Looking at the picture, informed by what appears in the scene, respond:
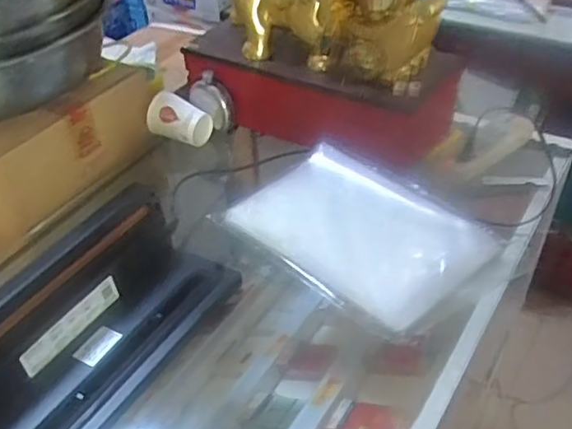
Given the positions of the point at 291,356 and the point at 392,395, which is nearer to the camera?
the point at 392,395

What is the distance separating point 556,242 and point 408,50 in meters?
1.094

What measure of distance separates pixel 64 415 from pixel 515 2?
1.350 metres

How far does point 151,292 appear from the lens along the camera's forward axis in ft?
2.449

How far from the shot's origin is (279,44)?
0.943 metres

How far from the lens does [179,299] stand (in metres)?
0.721

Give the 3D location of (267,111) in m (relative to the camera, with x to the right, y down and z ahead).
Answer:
(-0.028, -0.152, 0.960)

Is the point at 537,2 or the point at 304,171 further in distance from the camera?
the point at 537,2

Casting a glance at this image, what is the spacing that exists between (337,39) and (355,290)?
13.50 inches

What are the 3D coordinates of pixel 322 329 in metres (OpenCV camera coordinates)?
(0.059, 0.190, 0.998)

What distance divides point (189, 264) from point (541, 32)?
1061 millimetres

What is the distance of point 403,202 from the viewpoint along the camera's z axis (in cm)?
82.1

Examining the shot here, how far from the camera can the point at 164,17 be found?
248.7cm

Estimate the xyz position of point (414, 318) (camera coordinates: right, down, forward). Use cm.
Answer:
(14.5, 11.9, 69.5)

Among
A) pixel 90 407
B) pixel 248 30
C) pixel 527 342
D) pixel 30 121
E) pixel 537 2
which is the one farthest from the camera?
pixel 527 342

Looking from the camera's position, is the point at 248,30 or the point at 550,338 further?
the point at 550,338

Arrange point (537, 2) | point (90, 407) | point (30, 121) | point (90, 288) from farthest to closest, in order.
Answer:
point (537, 2), point (30, 121), point (90, 288), point (90, 407)

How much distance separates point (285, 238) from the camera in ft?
2.597

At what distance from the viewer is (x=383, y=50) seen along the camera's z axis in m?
0.834

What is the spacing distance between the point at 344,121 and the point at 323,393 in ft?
1.247

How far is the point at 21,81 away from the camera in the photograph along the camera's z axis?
0.836 meters

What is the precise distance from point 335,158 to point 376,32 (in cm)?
17.3

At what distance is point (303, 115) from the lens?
3.049ft
